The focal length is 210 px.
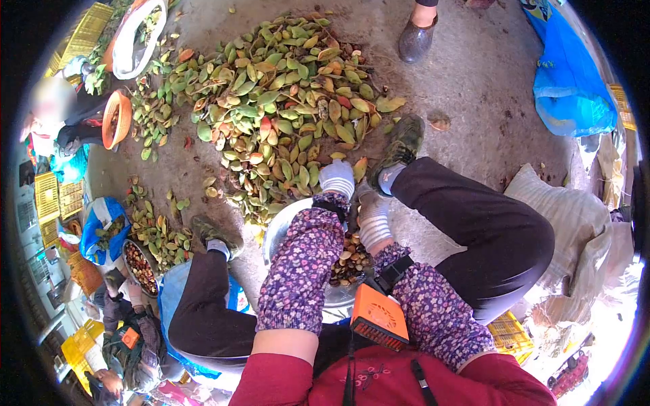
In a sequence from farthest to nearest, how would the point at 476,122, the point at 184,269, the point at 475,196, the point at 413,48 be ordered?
the point at 184,269
the point at 476,122
the point at 413,48
the point at 475,196

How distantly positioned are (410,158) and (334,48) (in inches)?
14.04

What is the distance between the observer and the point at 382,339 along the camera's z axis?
0.764 ft

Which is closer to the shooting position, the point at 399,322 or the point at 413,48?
the point at 399,322

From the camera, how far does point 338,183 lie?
46.2 centimetres

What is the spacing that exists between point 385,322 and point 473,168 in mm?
569

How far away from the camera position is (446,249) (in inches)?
24.67

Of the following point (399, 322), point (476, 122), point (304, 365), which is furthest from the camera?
point (476, 122)

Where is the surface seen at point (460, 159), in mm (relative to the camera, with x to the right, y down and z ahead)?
(407, -169, 546)

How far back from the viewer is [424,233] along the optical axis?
622mm

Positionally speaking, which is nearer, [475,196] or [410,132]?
[475,196]

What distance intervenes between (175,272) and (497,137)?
4.142 feet

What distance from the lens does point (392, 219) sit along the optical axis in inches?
24.54

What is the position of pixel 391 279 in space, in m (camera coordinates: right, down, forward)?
(0.108, 0.119, 0.347)

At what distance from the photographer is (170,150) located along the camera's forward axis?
0.63 meters

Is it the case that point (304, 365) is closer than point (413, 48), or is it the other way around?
point (304, 365)

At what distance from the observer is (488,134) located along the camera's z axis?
50.6 centimetres

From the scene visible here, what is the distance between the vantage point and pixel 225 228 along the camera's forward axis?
686 mm

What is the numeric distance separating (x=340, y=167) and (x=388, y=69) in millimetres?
347

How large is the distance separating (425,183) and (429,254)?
13.52 inches

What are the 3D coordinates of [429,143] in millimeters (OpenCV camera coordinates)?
(290, -204, 541)

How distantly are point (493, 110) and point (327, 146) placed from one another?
0.59 metres

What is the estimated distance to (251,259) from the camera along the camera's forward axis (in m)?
0.71
